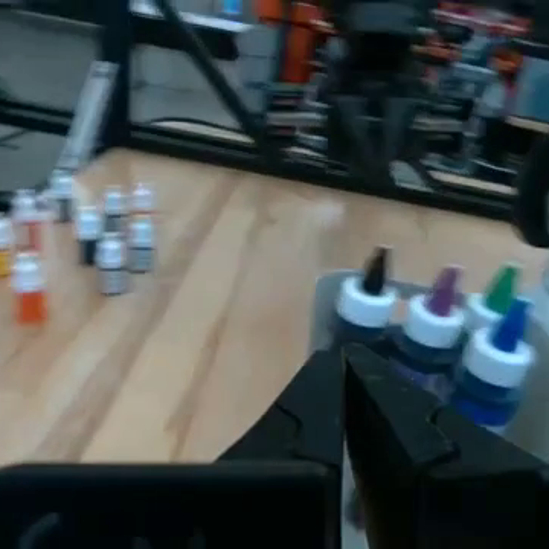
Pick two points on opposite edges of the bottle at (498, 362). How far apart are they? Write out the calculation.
Physical span ≈ 2.8 cm
Endpoints: (466, 351), (526, 372)
Span in pixels = √((526 - 466)² + (372 - 351)²) = 64 px
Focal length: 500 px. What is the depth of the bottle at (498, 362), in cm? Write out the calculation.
Distance from the camera = focal length × physical span / span in pixels = 500 × 2.8 / 64 = 21.9 cm
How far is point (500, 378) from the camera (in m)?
0.227
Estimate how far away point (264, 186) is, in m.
0.644
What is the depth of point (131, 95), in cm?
65.9
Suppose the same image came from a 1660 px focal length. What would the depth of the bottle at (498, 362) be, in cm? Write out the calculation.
Distance from the camera = focal length × physical span / span in pixels = 1660 × 2.8 / 64 = 72.6 cm
